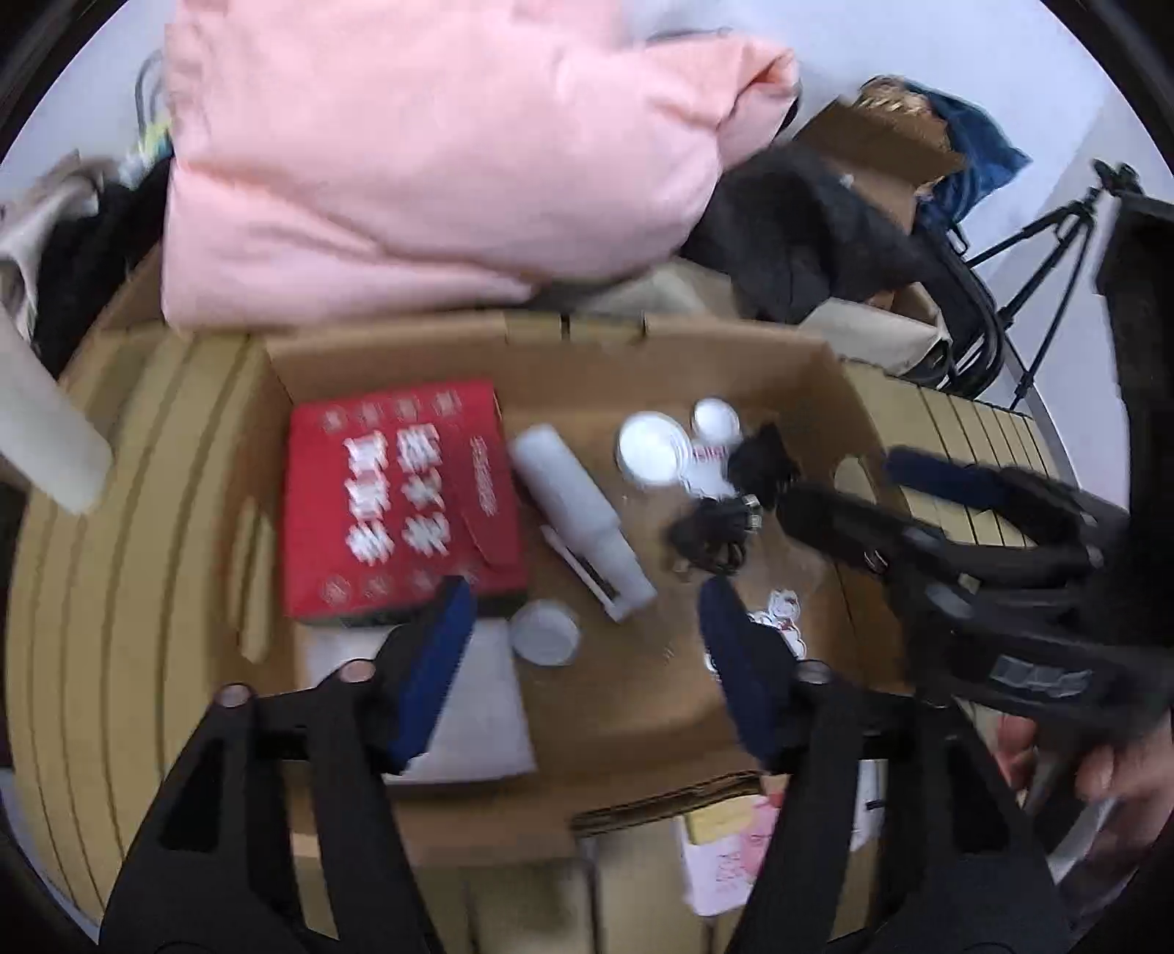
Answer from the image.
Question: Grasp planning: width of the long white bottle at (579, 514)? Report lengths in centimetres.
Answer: 3.6

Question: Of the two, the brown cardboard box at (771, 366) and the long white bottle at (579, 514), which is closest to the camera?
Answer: long white bottle

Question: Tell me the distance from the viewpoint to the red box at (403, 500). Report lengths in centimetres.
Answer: 18.6

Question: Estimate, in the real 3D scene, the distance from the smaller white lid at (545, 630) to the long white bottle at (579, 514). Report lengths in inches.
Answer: 2.2

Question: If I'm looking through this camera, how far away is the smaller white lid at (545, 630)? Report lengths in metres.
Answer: 0.200

